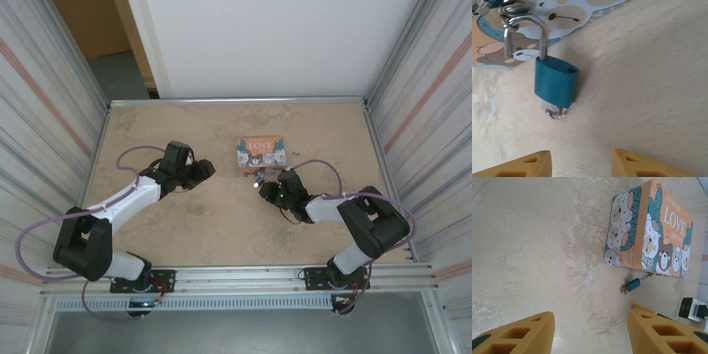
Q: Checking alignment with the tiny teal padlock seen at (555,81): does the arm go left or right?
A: left
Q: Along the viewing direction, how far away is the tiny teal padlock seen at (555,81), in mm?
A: 103
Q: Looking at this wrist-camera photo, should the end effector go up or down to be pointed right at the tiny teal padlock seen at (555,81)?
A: up
